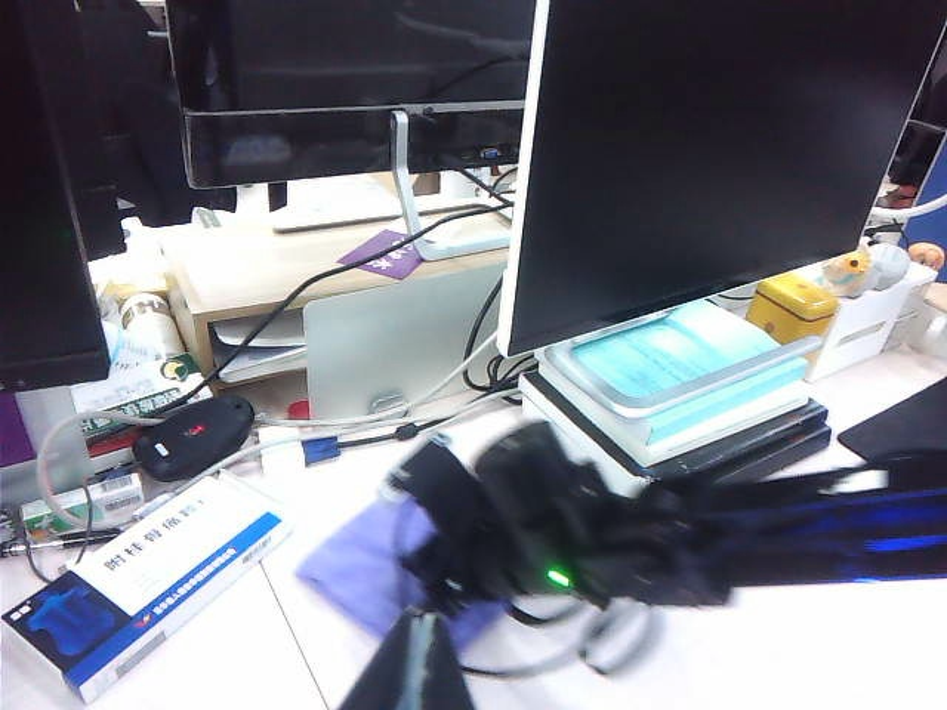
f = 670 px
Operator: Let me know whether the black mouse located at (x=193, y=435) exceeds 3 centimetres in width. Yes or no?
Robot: Yes
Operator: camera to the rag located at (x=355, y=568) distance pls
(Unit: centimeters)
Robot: It's roughly 57.7 centimetres from the lens.
